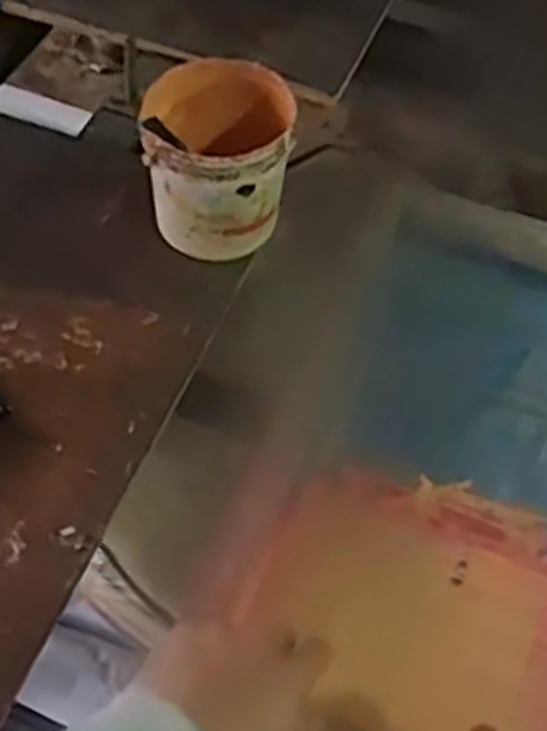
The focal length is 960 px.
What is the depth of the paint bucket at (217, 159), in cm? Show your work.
Edge pixels: (216, 58), (216, 262)
Actual size: about 17.5 cm
Size in pixels = 262 - 58 = 204 px
Distance from the camera = focal length * actual size / size in pixels = 960 * 17.5 / 204 = 82.4 cm
